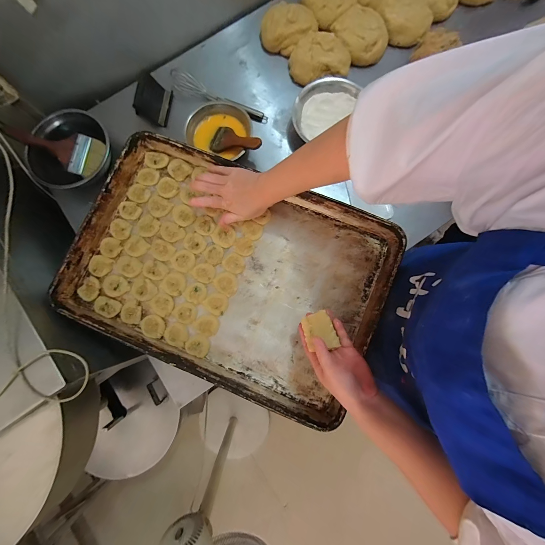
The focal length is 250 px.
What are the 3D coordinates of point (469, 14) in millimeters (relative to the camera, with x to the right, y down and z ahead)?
(540, -704, 676)

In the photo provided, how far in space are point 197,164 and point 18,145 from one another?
0.453 metres

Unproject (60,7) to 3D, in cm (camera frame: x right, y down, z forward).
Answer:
(-43.7, -54.5, 50.9)

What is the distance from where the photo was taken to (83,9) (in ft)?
1.754

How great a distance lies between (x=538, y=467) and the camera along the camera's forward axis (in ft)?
0.554

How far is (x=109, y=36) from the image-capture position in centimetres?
59.6

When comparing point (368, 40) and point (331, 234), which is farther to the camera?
point (368, 40)

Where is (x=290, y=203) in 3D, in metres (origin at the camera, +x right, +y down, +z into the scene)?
(0.039, -0.147, 0.531)

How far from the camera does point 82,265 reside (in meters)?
0.517

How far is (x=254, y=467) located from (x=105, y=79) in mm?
1775

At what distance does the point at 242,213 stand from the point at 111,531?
1.528m

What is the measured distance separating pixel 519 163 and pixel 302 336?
0.341 m

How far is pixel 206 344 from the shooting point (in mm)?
495

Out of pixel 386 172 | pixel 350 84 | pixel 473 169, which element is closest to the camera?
pixel 473 169

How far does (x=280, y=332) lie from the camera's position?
497 mm

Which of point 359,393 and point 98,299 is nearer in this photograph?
point 359,393

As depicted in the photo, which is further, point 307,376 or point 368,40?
point 368,40

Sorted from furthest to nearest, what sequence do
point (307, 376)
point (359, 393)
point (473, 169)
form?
1. point (307, 376)
2. point (359, 393)
3. point (473, 169)

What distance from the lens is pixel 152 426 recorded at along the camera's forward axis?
841mm

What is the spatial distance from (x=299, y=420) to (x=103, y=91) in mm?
944

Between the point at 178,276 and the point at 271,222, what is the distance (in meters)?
0.224

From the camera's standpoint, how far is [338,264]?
0.508m

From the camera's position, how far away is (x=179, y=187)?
537 mm
